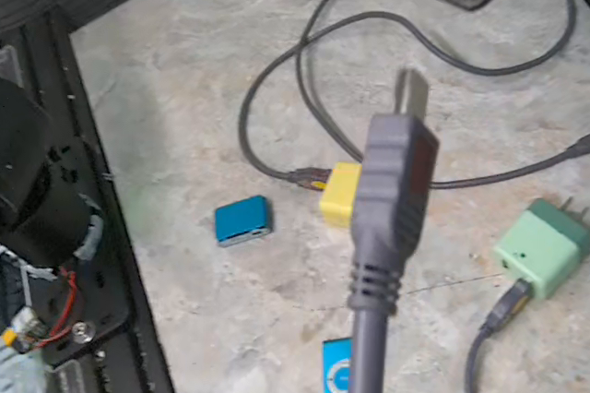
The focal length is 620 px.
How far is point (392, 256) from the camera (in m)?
0.088
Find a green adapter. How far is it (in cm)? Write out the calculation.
Pixel: (543, 248)
Edge pixels: (517, 277), (571, 215)
Span in the image = √((571 - 517)² + (277 - 215)²) = 82 px
True span ≈ 5.0 cm
Depth = focal length · true span / span in the image = 620 · 5.0 / 82 = 37.8 cm
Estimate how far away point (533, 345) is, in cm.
37.4
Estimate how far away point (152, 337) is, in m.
0.448
